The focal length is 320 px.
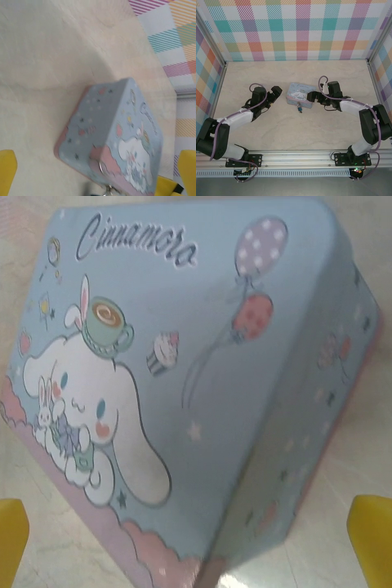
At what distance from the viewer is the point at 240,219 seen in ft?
0.314

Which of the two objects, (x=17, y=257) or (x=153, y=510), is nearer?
(x=153, y=510)

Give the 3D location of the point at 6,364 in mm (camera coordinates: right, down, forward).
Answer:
(-241, -36, 394)

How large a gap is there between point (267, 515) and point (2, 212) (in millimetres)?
590

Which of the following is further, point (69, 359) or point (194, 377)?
point (69, 359)

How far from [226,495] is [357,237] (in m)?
0.132

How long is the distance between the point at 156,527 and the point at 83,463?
4.7cm

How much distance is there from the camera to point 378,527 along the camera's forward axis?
0.271 feet

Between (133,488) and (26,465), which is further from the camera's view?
(26,465)

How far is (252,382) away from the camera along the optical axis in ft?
0.286

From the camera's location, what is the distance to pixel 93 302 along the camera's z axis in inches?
5.50

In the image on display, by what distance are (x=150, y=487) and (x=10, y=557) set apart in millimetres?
43

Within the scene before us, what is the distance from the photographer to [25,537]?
0.094m

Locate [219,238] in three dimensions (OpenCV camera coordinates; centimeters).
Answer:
(0.7, -4.8, 10.0)

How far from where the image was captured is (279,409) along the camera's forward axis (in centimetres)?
9.0

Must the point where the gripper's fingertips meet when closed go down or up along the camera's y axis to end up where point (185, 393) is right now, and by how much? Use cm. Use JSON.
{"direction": "up", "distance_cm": 3.5}

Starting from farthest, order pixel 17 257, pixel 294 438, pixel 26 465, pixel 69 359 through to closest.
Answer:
pixel 17 257 → pixel 26 465 → pixel 69 359 → pixel 294 438

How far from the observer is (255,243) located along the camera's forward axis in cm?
9.1

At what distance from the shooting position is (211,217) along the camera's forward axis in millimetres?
103

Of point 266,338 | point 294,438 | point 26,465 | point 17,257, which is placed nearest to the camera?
point 266,338

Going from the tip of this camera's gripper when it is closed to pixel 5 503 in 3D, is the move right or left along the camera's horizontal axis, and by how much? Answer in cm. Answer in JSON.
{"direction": "left", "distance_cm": 4.9}

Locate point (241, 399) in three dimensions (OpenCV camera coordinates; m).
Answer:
(0.012, 0.002, 0.089)

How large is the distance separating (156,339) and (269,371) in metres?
0.045

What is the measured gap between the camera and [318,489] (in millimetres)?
145

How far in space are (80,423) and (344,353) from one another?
0.107 meters

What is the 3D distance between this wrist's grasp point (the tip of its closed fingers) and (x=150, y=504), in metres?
0.017

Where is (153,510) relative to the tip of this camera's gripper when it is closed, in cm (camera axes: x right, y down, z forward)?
(-1.1, 0.3, 1.0)
